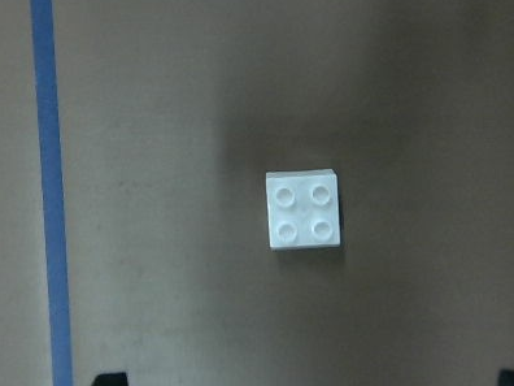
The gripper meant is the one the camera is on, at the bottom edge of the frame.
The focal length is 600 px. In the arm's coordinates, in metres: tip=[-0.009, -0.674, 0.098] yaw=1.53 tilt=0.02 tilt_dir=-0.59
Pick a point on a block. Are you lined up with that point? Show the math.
Block: at (301, 198)
Where the gripper would land: (299, 259)
Offset right in the picture: about 0.000 m
Offset up in the picture: about 0.029 m
Picture right, in the arm's axes = (cos(yaw), sin(yaw)) = (cos(1.53), sin(1.53)) = (0.041, 0.999)
Picture up, in the arm's axes = (-sin(yaw), cos(yaw)) = (-0.999, 0.041)
Move = offset right * picture right + offset up * picture up = 0.000 * (0.041, 0.999) + 0.029 * (-0.999, 0.041) = (-0.029, 0.001) m
Target = tip + move = (-0.009, -0.674) + (-0.029, 0.001) = (-0.038, -0.673) m
Distance to move = sqrt((-0.029)^2 + 0.001^2) = 0.029 m
Lined up (within 0.02 m)? 0.029 >= 0.02, so no
